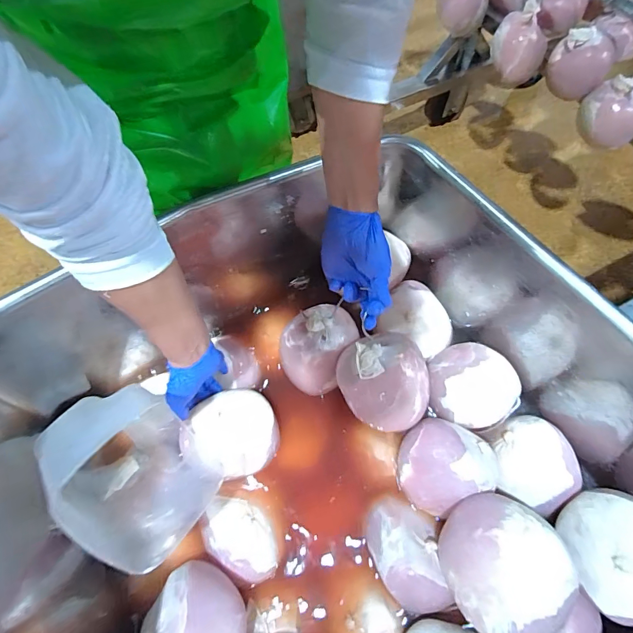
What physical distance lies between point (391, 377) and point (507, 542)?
0.217m

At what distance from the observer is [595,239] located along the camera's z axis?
3.905 ft

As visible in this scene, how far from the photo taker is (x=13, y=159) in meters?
0.216

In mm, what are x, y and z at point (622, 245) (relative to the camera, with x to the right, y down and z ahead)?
(941, -219, 1182)

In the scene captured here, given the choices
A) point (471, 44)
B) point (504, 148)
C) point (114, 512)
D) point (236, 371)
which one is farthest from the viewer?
point (504, 148)

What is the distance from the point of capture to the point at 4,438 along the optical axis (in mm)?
468

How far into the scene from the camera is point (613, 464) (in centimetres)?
54.7

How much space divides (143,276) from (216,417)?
274 millimetres

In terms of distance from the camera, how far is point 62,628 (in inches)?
18.76

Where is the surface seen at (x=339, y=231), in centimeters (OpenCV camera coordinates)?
(2.5, -9.4, 42.3)

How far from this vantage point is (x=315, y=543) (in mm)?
557

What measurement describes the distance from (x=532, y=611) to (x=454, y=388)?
0.847 feet

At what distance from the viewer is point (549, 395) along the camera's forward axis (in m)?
0.580

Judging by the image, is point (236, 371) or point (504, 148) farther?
point (504, 148)

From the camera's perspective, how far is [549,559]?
0.439 meters

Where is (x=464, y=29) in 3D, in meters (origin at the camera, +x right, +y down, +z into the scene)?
(0.409, -0.796, 1.039)

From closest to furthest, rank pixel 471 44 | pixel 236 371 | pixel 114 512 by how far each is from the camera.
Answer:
pixel 114 512 < pixel 236 371 < pixel 471 44

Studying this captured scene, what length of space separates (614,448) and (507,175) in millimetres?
1048

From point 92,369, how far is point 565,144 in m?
1.588

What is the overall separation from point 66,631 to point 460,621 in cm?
46.9

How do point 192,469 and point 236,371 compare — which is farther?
point 236,371

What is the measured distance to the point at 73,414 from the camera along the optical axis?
49.5cm
